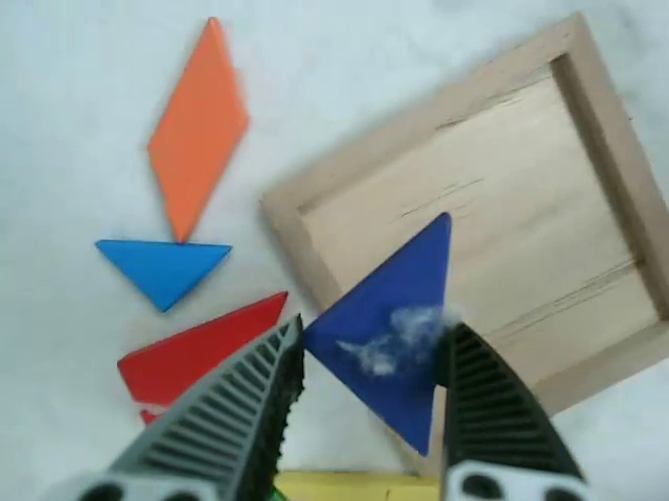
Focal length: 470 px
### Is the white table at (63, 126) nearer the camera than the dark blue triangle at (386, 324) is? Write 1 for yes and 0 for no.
0

